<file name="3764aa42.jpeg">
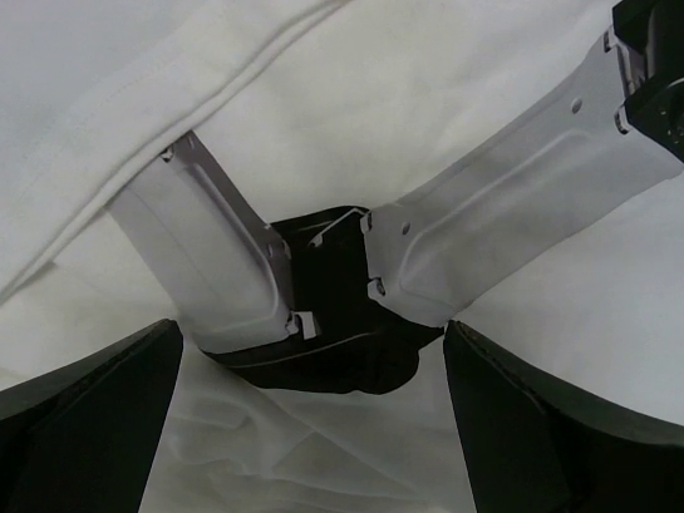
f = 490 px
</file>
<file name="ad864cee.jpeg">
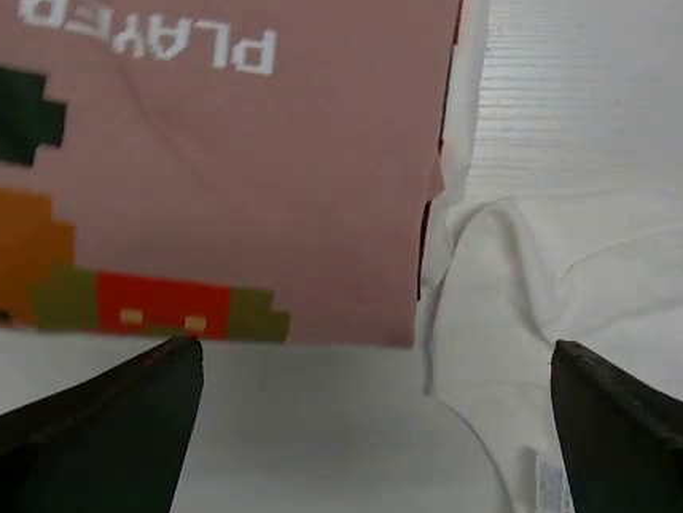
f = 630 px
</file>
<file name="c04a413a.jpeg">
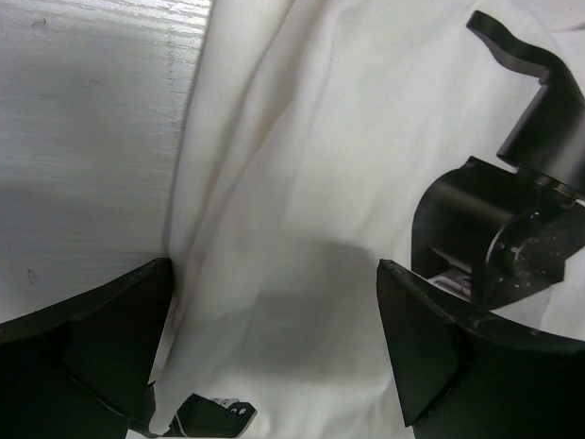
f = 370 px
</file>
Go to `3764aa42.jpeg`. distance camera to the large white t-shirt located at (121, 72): 14.5 cm
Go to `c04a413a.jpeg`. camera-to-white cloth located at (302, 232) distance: 15.3 cm
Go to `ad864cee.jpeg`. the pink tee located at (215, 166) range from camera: 19.6 cm
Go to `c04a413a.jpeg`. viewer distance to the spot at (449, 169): 16.2 cm
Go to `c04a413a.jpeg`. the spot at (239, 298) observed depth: 15.1 cm
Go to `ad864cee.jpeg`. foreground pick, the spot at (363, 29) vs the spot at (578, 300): the spot at (363, 29)
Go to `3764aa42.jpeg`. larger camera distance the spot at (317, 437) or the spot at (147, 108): the spot at (317, 437)
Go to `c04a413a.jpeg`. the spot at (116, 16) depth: 11.1 cm
